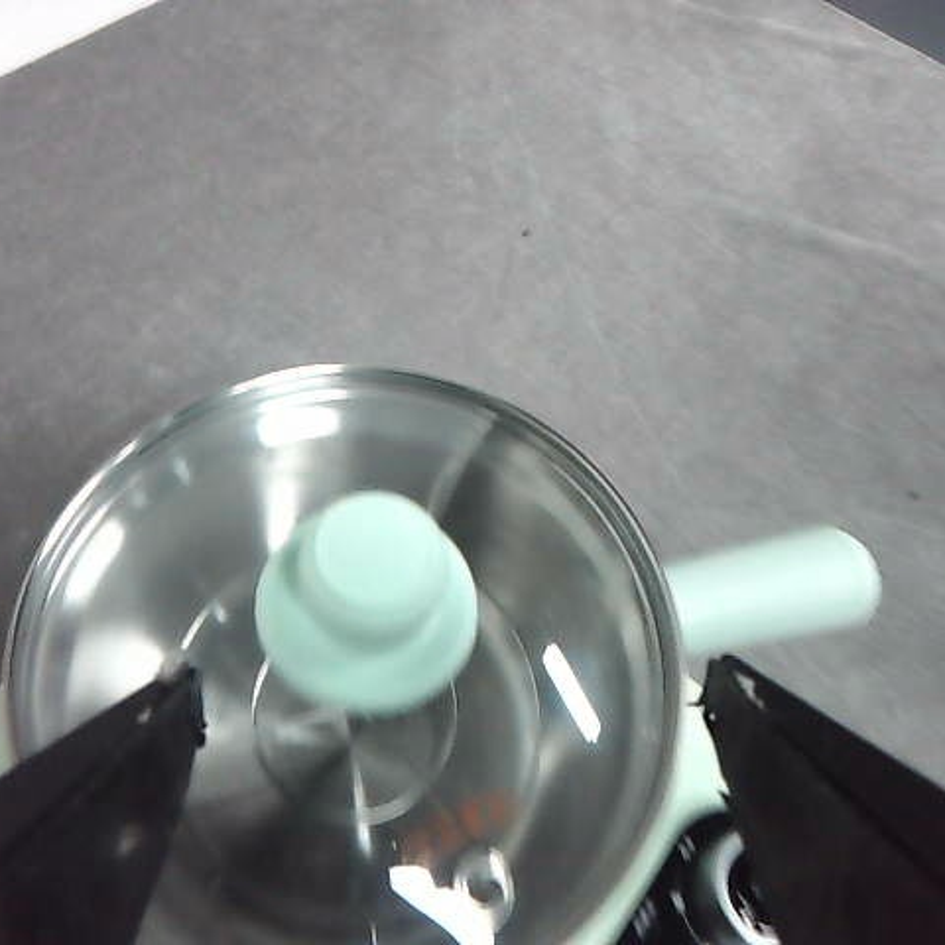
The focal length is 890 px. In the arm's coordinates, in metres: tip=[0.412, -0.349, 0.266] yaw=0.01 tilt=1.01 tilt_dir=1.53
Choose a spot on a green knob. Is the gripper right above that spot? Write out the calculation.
Green knob: at (367, 601)
Where the gripper would land: (428, 868)
Gap right in the image ~ -0.016 m
Gap up in the image ~ 0.038 m
Image right, in the arm's axes = (cos(yaw), sin(yaw)) = (cos(0.01), sin(0.01)) = (1.000, 0.010)
Image up, in the arm's axes = (-sin(yaw), cos(yaw)) = (-0.010, 1.000)
Move = gap right * image right + gap up * image up = -0.016 * (1.000, 0.010) + 0.038 * (-0.010, 1.000) = (-0.016, 0.038) m
Target = tip + move = (0.412, -0.349) + (-0.016, 0.038) = (0.396, -0.311) m
Distance to move = sqrt((-0.016)**2 + 0.038**2) = 0.041 m
Lined up (within 0.02 m)? 0.041 >= 0.02, so no
